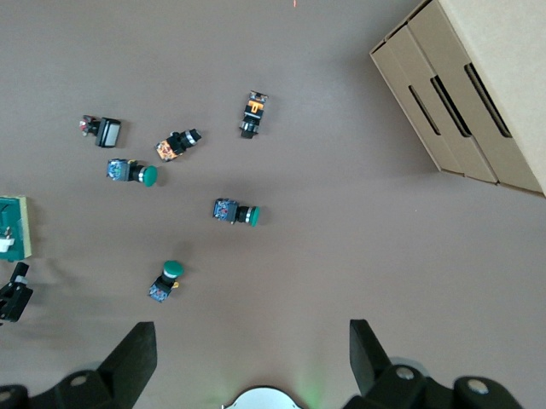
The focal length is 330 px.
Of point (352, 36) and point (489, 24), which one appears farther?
point (352, 36)

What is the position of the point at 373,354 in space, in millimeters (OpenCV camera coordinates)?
(35, 53, 118)

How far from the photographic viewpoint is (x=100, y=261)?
0.64 metres

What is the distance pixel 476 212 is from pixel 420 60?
1.090 feet

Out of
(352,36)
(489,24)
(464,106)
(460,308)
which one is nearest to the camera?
(489,24)

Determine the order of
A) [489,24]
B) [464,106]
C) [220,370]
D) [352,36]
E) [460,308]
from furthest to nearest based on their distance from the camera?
[220,370]
[460,308]
[352,36]
[464,106]
[489,24]

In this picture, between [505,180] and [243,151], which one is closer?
[505,180]

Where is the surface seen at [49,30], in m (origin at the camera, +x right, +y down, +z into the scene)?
(-0.380, -0.296, 0.551)

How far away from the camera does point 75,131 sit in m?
0.59

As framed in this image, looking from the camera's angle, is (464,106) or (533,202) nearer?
(464,106)

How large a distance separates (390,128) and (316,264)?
28.1 centimetres

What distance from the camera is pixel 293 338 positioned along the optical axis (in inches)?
26.33

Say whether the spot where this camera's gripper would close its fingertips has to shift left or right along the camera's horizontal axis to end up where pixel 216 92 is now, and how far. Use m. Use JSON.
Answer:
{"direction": "left", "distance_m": 0.090}

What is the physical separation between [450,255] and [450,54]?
1.328ft

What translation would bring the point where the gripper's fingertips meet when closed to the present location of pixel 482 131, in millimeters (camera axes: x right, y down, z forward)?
(248, -145, 211)

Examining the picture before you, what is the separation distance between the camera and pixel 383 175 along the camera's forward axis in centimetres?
58.9

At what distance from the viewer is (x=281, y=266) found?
2.081 feet

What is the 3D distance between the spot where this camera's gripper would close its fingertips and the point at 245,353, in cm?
57.3

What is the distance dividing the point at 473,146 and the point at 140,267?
0.60 m

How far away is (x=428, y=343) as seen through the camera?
0.66 meters

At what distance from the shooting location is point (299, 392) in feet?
2.29

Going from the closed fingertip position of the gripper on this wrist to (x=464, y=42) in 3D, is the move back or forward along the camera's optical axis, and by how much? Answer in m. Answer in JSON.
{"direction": "forward", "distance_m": 0.146}

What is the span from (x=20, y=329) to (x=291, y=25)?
800 millimetres

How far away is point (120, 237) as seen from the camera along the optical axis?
630mm

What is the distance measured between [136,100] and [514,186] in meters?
0.58

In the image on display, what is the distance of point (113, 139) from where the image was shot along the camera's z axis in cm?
57.4

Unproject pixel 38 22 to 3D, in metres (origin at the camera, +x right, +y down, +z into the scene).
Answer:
(-0.396, -0.308, 0.549)
